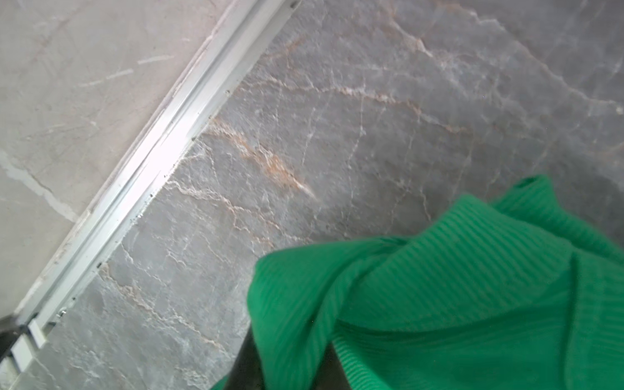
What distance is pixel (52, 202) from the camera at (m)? 0.187 m
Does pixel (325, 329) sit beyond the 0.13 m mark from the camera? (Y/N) N
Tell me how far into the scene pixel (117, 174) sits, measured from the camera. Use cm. 21.0 cm
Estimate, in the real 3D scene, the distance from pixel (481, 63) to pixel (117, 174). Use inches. 9.7 in
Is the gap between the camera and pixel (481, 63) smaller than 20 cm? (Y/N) Y
